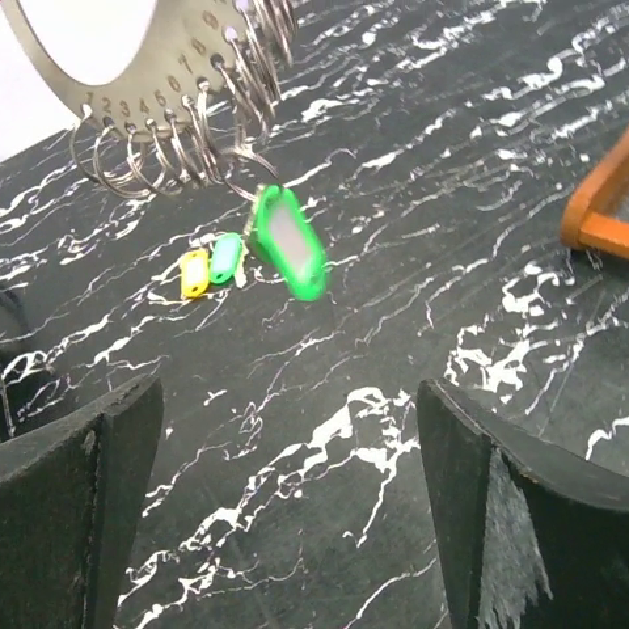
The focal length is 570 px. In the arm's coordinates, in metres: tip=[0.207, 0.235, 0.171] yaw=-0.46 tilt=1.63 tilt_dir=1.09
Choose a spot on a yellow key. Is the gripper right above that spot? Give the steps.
Yellow key: pixel (194, 261)
Going straight down, the gripper lands at: (391, 585)
Offset right in the image ≈ -0.126 m
Offset up in the image ≈ 0.252 m
Image right, in the arm's axes = (cos(yaw), sin(yaw)) = (cos(-0.46), sin(-0.46)) = (0.896, -0.444)
Image up, in the arm's axes = (-sin(yaw), cos(yaw)) = (0.444, 0.896)
Move = offset right × image right + offset up × image up = -0.126 × (0.896, -0.444) + 0.252 × (0.444, 0.896) = (-0.001, 0.282) m
New position = tip + move = (0.207, 0.235) + (-0.001, 0.282) = (0.206, 0.517) m
Length of the move = √((-0.001)² + 0.282²) = 0.282 m
Lined up (within 0.02 m)? 0.282 ≥ 0.02, so no
